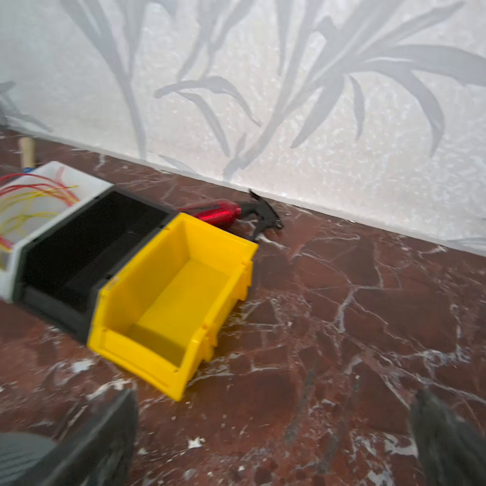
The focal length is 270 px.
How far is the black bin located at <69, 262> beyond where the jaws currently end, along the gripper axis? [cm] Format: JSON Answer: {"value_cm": 26.3}
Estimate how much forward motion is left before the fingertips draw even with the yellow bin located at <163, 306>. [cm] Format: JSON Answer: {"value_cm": 23.4}
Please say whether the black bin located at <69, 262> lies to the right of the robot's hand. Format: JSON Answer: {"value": false}
